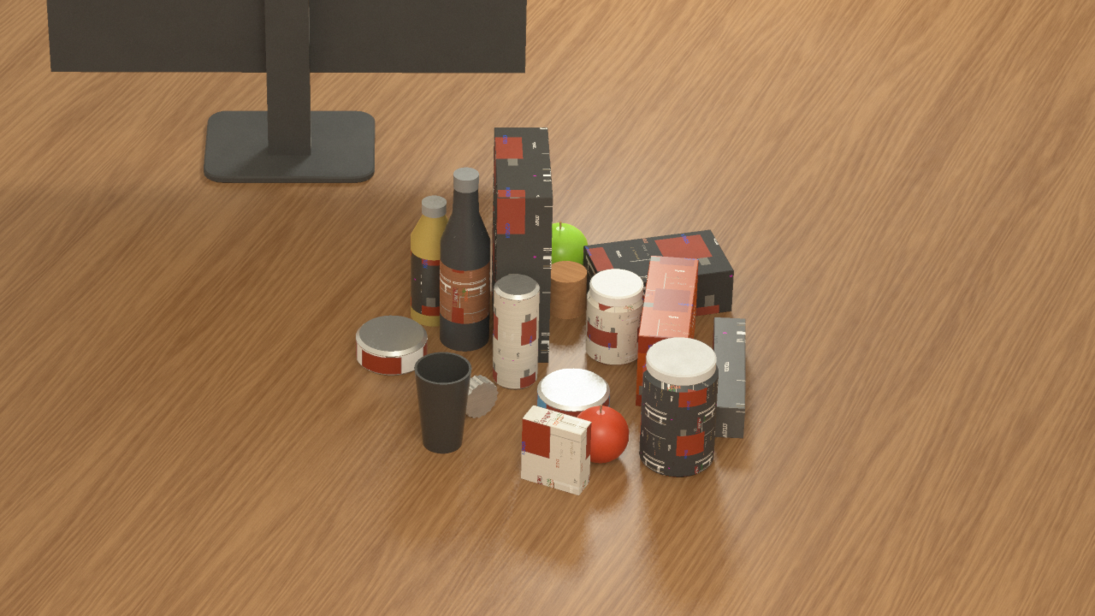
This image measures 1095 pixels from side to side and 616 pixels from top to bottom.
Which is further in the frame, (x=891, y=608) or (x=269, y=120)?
(x=269, y=120)

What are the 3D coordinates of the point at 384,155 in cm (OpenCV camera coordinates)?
(-21.2, -19.9, 475.9)

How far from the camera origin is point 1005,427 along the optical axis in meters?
4.277

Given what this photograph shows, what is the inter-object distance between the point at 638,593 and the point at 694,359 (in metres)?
0.291

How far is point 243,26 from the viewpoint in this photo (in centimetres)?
465.8

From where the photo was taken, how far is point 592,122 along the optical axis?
15.877 ft

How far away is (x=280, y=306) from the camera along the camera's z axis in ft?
14.620

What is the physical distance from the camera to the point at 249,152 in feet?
15.542

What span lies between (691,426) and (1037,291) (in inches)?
23.92

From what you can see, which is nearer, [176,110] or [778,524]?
[778,524]

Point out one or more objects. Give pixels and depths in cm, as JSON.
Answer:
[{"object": "box", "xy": [730, 376], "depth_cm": 427.6}, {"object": "cup", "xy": [442, 399], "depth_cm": 415.7}]

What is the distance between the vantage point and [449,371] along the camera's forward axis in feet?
13.797

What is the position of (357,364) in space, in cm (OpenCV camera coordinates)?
(-22.7, 6.8, 435.5)

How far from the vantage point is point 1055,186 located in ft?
15.520

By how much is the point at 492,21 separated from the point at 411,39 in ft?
0.348

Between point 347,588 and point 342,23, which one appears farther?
point 342,23

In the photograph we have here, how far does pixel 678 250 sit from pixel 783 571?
22.57 inches

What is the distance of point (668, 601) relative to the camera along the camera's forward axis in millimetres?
3989
